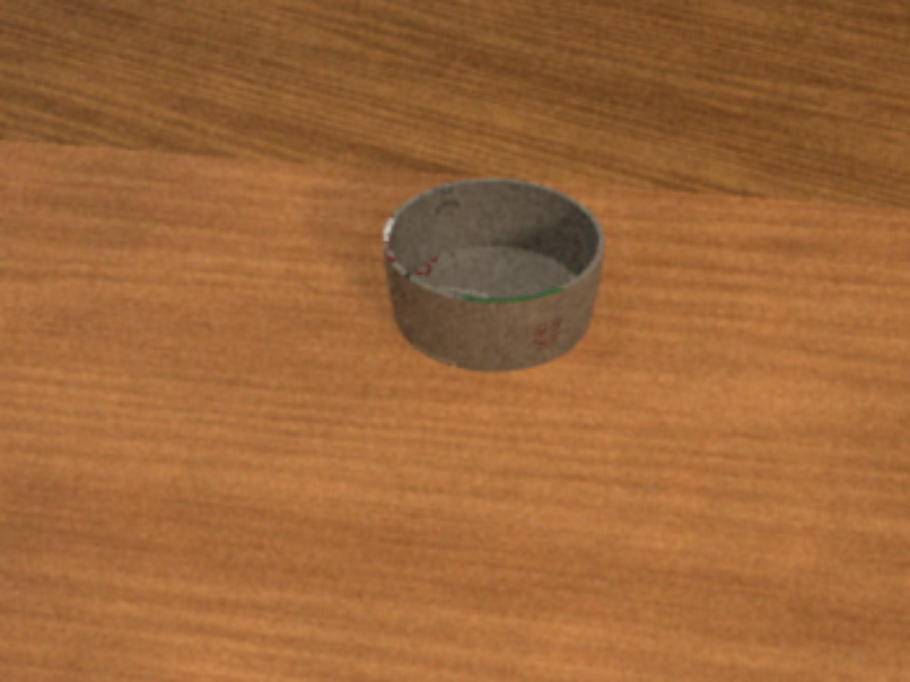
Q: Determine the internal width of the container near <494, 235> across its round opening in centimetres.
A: About 5 centimetres
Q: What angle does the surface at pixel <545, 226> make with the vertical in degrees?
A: About 4°
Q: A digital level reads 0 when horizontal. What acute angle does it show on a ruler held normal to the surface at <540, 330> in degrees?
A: About 4°
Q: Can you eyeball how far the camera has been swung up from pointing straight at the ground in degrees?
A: About 51°
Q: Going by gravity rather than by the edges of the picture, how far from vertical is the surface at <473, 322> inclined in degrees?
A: About 3°
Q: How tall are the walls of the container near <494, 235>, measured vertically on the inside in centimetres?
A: About 2 centimetres
